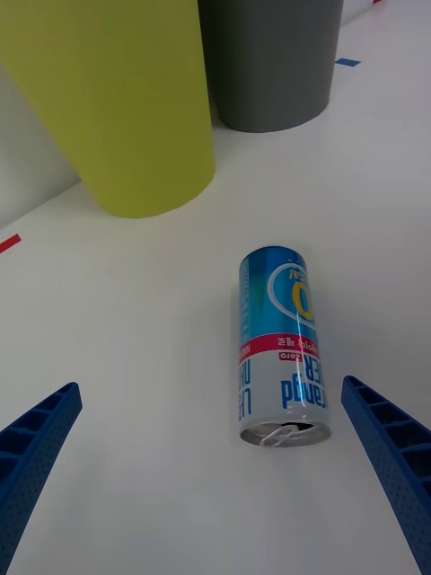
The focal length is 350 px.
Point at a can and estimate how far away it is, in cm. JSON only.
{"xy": [280, 380], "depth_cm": 19.9}
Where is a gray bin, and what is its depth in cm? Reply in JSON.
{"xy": [255, 65], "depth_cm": 39.3}
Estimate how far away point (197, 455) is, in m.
0.227
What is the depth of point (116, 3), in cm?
23.9
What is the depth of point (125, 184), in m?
0.360
